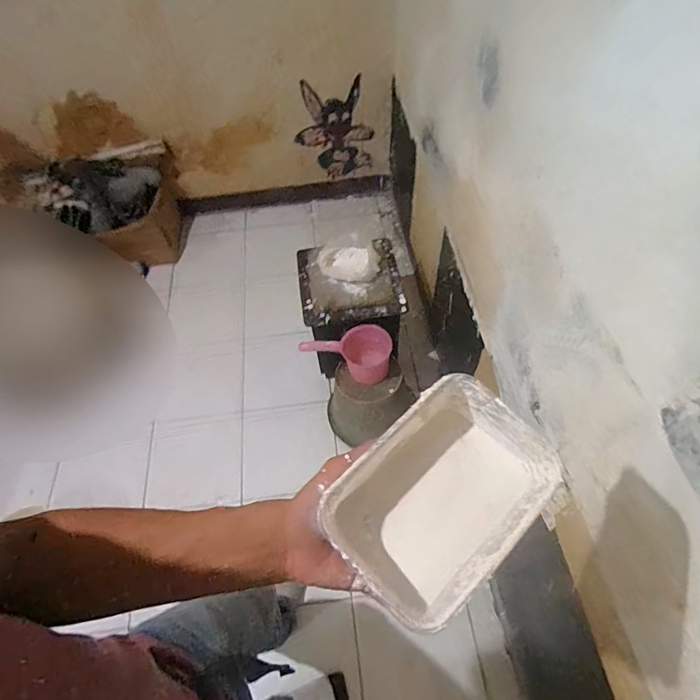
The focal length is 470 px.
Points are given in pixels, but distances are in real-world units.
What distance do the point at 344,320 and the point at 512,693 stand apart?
1010 mm

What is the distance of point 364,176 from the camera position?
2.009m

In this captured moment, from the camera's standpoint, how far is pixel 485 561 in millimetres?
328

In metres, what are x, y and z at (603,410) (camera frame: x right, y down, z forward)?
(0.343, 0.082, 0.634)

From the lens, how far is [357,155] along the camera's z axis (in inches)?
75.47

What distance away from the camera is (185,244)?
1887mm

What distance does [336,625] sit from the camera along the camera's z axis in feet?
4.068

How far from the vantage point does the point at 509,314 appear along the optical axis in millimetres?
905

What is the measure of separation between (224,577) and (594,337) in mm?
542

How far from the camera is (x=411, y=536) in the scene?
0.368 metres

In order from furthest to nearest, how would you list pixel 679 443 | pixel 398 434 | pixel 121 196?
pixel 121 196, pixel 679 443, pixel 398 434

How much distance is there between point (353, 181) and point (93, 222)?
1.039 meters

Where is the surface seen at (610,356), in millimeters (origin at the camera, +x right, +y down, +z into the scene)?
(336, 8, 604)

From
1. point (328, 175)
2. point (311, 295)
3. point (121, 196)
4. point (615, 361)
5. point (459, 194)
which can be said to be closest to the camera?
point (615, 361)

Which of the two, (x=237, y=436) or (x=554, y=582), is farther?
(x=237, y=436)

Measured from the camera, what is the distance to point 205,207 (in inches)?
76.82

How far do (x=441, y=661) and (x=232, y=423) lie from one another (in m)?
0.912

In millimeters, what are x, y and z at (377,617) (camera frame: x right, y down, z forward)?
(73, 711, 1245)

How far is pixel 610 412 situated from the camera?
615mm

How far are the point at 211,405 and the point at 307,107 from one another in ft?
3.668

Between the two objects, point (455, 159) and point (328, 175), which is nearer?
point (455, 159)

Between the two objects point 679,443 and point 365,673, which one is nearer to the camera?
point 679,443

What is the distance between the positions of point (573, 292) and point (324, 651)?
109.7cm
